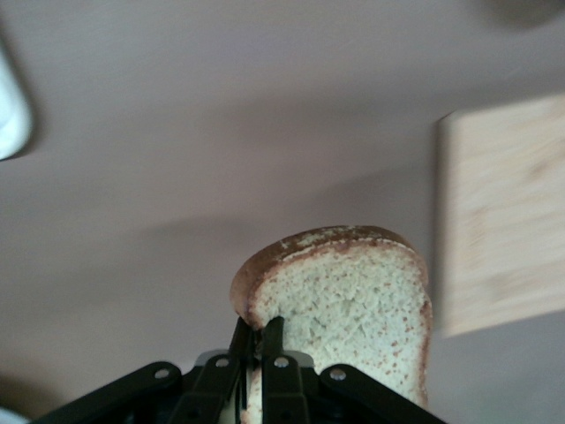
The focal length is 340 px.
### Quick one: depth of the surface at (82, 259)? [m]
Depth: 0.294 m.

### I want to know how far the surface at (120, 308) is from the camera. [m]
Close to 0.317 m.

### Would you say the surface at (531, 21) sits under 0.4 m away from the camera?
Yes

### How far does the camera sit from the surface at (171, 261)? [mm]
Depth: 306 mm.

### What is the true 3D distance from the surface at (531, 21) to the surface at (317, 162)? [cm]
I get 20.0 cm.

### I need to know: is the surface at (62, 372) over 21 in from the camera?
No

